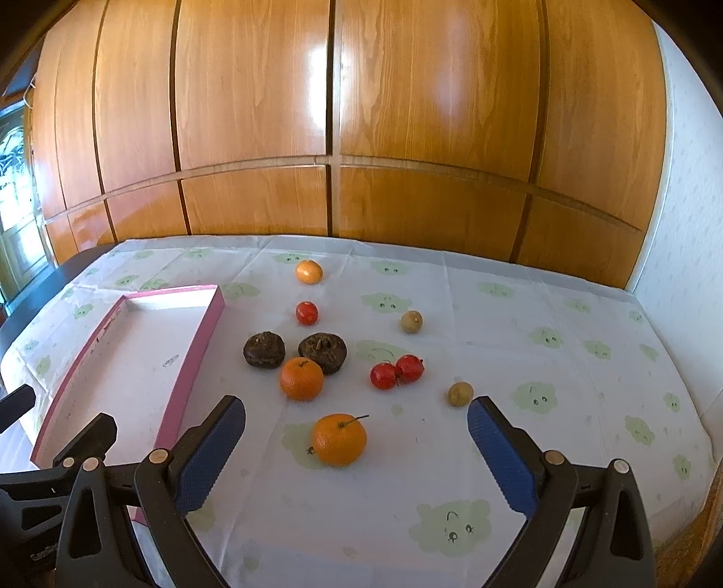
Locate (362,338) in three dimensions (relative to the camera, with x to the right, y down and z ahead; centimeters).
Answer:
(0.7, 2.6, 31.8)

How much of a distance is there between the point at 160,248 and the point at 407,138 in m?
0.585

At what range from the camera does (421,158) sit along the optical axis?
0.430 metres

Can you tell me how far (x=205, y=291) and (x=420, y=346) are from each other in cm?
28.6

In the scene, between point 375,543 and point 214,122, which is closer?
point 375,543

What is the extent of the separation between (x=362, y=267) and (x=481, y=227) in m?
0.257

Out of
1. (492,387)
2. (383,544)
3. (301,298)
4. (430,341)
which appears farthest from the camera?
(301,298)

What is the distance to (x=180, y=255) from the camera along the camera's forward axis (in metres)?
0.480

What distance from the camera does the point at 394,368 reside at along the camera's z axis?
259 millimetres

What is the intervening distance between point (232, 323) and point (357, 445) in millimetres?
224

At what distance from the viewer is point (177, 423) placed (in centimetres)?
20.2

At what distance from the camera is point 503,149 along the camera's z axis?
38.4cm

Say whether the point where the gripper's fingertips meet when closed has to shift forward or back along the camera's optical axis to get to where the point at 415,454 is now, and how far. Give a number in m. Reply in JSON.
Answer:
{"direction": "forward", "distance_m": 0.078}

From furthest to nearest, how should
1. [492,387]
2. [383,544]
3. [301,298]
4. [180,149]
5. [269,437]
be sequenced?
[180,149] > [301,298] > [492,387] > [269,437] > [383,544]

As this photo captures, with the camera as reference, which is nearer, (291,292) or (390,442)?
(390,442)

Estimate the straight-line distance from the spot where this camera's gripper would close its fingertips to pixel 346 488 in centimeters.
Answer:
10.9

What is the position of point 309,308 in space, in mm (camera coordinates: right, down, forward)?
(-55, -8, 326)

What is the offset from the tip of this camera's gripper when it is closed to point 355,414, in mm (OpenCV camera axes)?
(-1, 52, 110)

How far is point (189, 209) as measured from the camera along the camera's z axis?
1.819 feet

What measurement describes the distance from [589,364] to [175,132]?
35.73 inches

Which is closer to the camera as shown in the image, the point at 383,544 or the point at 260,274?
the point at 383,544

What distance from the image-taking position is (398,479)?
0.621ft

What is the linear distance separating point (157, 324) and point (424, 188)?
0.496 m

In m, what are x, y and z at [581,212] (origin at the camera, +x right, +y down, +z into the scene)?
(0.468, -0.215, 0.406)

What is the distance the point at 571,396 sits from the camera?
0.804 feet

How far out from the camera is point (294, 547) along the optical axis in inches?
5.53

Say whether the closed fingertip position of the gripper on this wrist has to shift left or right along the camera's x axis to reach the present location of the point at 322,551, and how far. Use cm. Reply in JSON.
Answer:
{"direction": "left", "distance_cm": 2.4}
